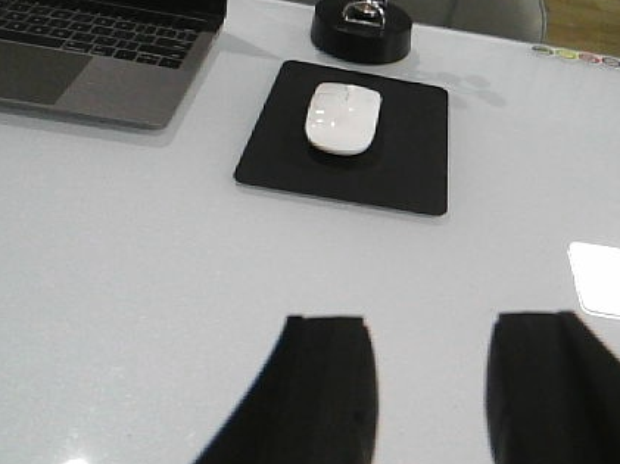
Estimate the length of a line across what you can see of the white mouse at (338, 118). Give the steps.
True span ≈ 5.7 cm
Endpoints: (308, 112), (376, 126)
Span in the image = sqrt((376 - 308)^2 + (126 - 112)^2) = 69 px
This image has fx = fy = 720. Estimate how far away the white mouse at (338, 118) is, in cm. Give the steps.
Distance from the camera = focal length * true span / span in the image = 720 * 5.7 / 69 = 59.5 cm
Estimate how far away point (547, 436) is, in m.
0.080
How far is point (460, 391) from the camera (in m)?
0.424
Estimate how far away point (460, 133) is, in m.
0.660
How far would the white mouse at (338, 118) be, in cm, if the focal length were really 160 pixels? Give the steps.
Distance from the camera = focal length * true span / span in the image = 160 * 5.7 / 69 = 13.2 cm
